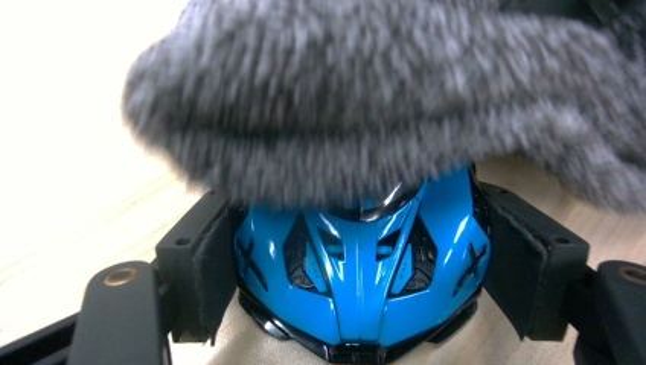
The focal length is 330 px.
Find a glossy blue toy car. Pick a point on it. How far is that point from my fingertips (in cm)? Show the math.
Where the fingertips would meet: pixel (351, 204), depth ≈ 11.4 cm
Glossy blue toy car: pixel (360, 276), depth ≈ 7.3 cm
Ahead = object depth − fingertip depth = 7.3 − 11.4 = -4.1 cm
Right of the fingertips ≈ -0.1 cm
Down from the fingertips ≈ 1.3 cm
Distance = √(ahead² + right² + down²) = √((-4.1)² + (-0.1)² + 1.3²) = 4.3 cm
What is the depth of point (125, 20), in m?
0.17
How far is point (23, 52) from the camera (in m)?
0.16
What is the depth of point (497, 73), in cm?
6.2
